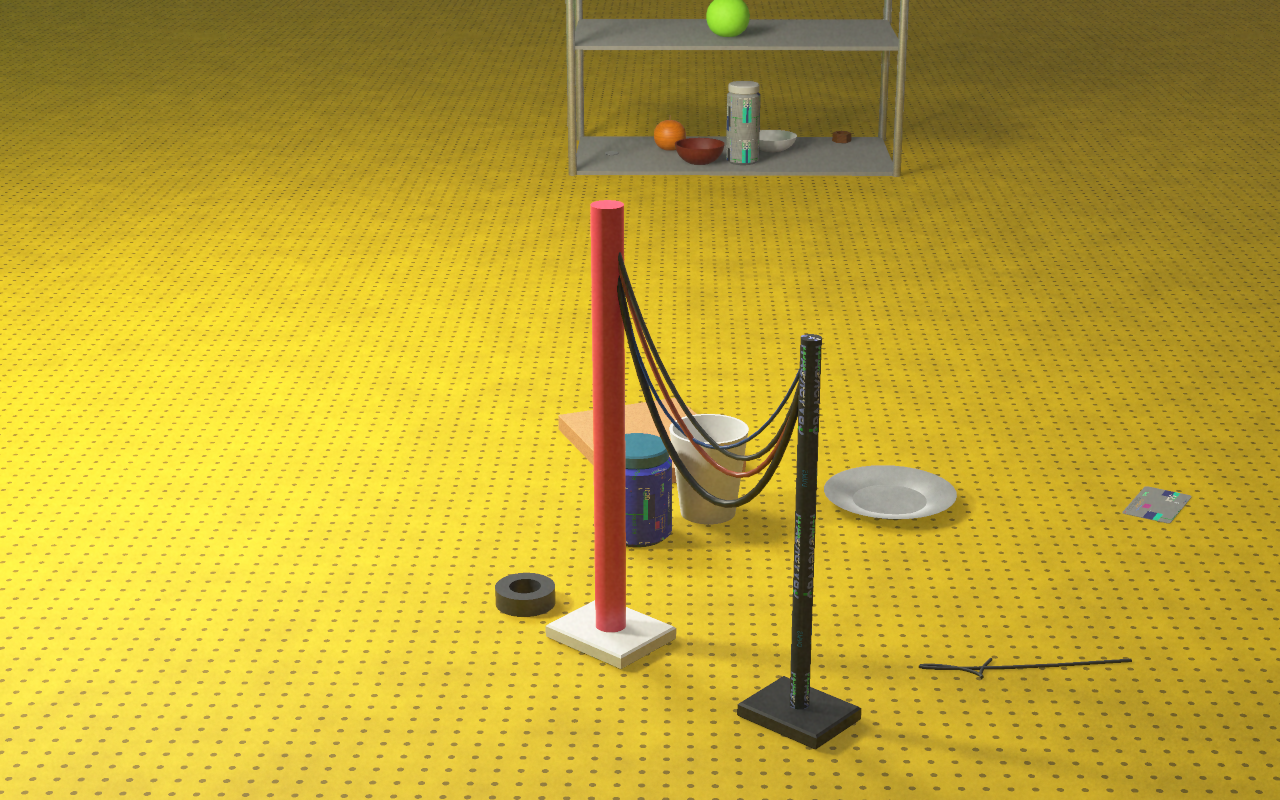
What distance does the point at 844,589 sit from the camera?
6.337 feet

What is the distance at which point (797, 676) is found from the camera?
1670mm

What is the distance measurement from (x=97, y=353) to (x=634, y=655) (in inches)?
44.72

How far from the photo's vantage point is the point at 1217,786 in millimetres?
1592

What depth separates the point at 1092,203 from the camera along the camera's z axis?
3302mm

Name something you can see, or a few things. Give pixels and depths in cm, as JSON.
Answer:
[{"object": "cup", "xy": [704, 471], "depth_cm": 204.6}]

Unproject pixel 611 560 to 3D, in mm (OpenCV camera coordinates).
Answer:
(-27, 151, 1788)

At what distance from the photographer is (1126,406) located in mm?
2404

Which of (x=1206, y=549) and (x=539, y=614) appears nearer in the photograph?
(x=539, y=614)

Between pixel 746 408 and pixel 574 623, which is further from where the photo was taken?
pixel 746 408

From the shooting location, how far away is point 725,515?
6.821ft

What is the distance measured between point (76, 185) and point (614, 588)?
6.540ft

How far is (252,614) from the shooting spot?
1884mm

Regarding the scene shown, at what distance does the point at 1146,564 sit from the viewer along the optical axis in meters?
1.98

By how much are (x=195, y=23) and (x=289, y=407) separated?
284.1 cm

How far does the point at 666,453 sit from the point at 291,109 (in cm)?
225.0

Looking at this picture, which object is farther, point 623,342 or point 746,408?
point 746,408

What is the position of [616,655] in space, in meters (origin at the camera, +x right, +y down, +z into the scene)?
(-0.022, 0.239, 1.776)
